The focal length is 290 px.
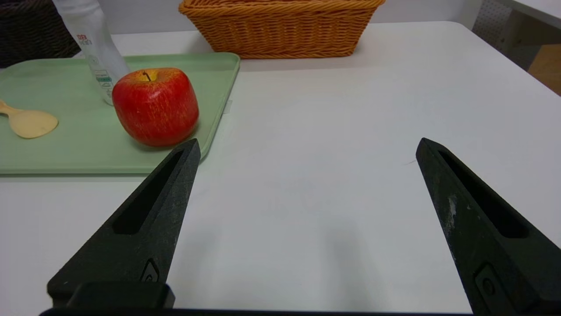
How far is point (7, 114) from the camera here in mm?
347

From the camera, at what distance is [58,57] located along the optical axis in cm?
48.7

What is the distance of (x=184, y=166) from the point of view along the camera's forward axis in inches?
4.05

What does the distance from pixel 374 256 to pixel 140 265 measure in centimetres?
16.8

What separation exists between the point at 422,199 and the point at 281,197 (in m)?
0.117

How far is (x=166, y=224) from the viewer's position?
8.6cm

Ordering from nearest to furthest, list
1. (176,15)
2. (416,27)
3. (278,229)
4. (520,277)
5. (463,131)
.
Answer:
(520,277), (278,229), (463,131), (416,27), (176,15)

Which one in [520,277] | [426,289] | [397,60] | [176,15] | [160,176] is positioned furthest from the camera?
[176,15]

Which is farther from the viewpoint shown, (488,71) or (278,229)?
(488,71)

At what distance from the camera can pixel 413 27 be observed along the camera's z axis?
53.0 cm

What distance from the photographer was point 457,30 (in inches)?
20.12

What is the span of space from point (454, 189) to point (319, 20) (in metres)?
0.364

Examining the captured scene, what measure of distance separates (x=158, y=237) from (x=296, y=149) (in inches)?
8.51

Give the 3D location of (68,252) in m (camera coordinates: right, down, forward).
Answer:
(-0.163, 0.070, 0.214)

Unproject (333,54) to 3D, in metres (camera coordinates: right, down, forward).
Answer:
(0.079, -0.165, 0.443)

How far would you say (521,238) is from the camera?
7.2 cm

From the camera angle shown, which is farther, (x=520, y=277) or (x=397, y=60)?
(x=397, y=60)

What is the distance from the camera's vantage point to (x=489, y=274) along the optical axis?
72 millimetres

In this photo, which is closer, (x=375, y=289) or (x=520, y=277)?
(x=520, y=277)

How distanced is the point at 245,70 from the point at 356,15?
17.5cm

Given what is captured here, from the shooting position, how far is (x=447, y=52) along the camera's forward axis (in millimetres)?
443

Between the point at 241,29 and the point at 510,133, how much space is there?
35.9 centimetres

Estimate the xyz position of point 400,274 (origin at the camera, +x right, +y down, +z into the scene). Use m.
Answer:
(0.078, 0.077, 0.188)
